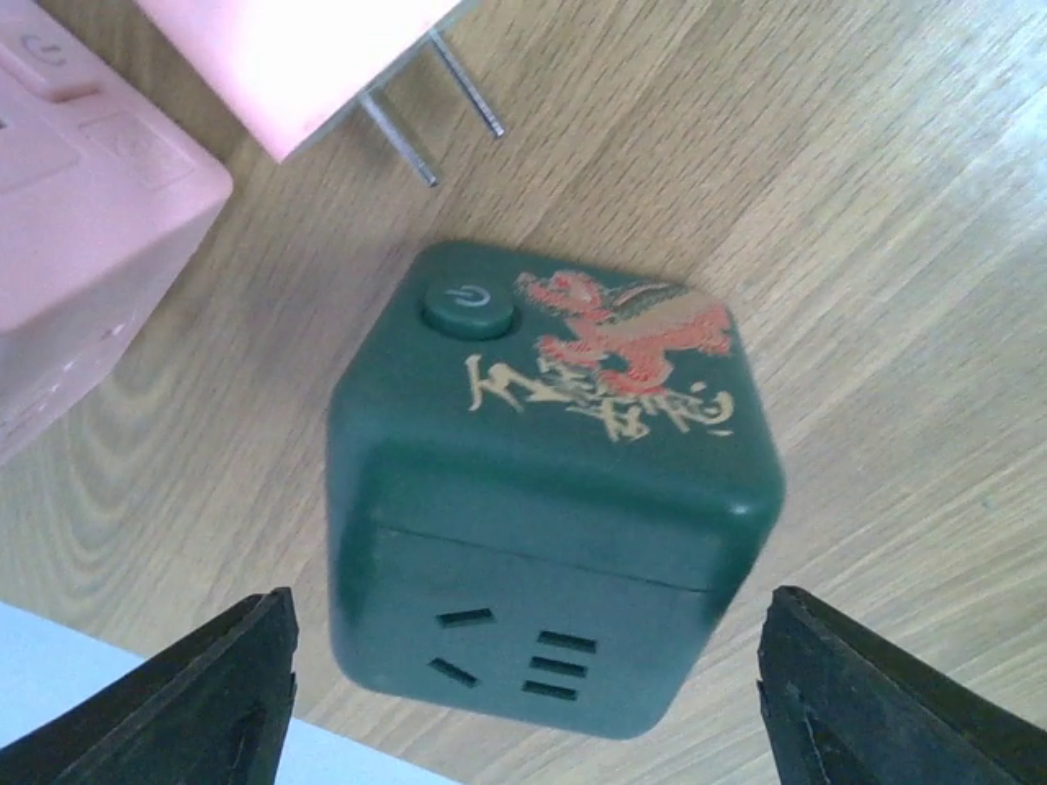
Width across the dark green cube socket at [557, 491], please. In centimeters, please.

5.4 cm.

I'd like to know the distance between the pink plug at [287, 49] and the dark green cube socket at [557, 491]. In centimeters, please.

6.1 cm.

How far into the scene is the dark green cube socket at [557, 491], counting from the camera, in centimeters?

7.3 cm.

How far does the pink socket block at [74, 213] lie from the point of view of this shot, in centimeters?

8.4 cm.

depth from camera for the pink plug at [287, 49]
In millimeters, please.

76 mm.

